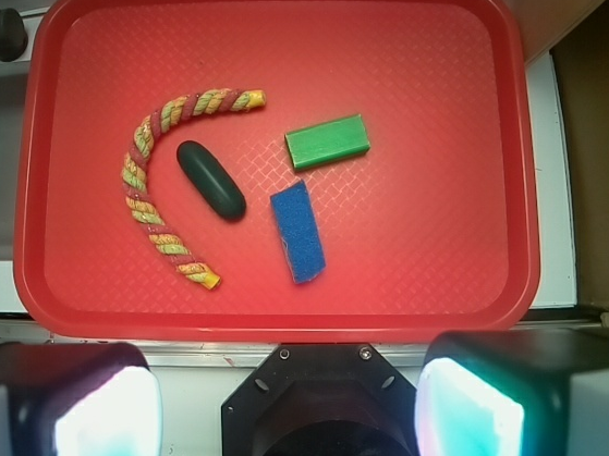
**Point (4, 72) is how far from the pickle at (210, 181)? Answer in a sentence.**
The estimated distance from point (4, 72) to the pickle at (210, 181) is 0.234 m.

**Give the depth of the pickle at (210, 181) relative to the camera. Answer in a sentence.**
Measured from the camera, the pickle at (210, 181) is 0.266 m away.

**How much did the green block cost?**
Can't tell from the photo

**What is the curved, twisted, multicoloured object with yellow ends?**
A piece of rope

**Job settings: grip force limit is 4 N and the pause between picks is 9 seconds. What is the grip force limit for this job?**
The grip force limit is 4 N.

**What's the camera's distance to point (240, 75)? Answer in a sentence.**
Point (240, 75) is at a depth of 0.295 m.

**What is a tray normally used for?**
Holding or carrying things

